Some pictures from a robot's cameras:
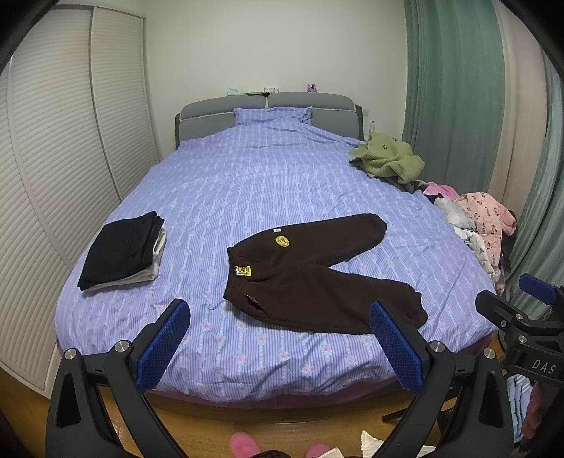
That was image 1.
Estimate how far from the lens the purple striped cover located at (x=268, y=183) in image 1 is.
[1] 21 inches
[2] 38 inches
[2] 38 inches
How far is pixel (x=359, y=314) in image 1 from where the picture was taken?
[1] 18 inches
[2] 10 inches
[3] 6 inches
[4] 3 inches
[1] 18 inches
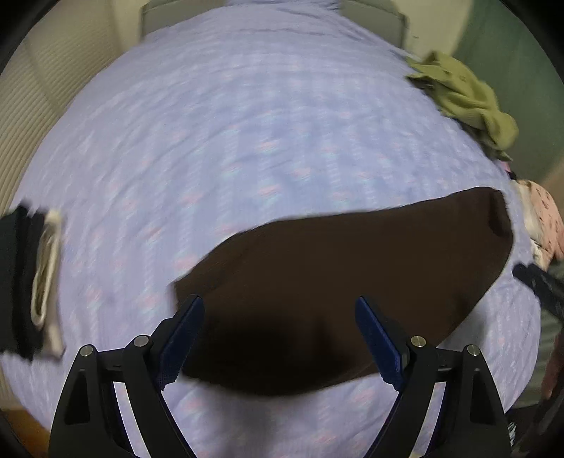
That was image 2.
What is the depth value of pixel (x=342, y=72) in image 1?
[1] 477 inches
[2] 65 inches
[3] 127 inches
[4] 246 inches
[2] 65 inches
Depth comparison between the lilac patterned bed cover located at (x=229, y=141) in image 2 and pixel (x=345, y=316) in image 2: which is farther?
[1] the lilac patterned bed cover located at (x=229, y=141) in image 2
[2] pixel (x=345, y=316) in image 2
[1] the lilac patterned bed cover located at (x=229, y=141) in image 2
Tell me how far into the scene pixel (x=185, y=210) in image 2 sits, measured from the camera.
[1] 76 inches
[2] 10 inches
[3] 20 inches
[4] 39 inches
[2] 10 inches
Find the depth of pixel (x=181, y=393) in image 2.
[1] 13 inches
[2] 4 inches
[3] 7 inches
[3] 7 inches
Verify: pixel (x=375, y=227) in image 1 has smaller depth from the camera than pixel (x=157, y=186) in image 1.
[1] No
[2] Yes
[2] Yes
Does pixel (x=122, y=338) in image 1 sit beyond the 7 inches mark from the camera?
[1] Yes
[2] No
[1] Yes
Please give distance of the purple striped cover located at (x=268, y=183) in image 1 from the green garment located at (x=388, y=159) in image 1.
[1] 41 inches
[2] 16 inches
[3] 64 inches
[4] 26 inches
[4] 26 inches
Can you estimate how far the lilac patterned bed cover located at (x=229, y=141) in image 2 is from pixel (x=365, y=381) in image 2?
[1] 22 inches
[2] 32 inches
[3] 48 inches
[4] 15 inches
[4] 15 inches
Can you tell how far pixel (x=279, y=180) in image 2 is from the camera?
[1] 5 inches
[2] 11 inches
[2] 11 inches
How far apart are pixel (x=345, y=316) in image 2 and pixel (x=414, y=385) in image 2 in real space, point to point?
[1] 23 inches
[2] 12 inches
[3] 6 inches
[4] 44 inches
[3] 6 inches
